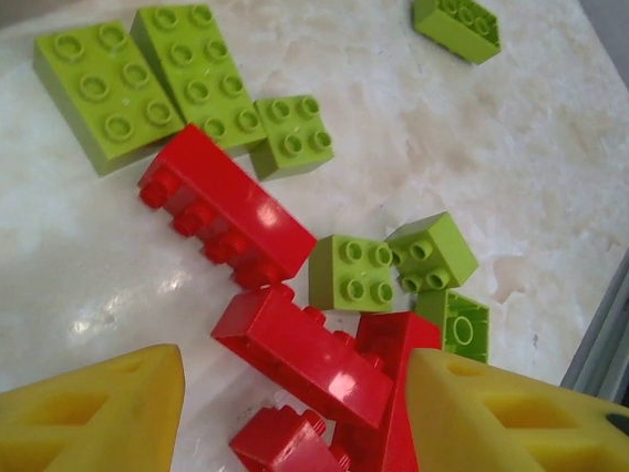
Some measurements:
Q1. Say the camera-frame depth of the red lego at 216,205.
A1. Around 14.9 cm

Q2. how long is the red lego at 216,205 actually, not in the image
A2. Around 6.2 cm

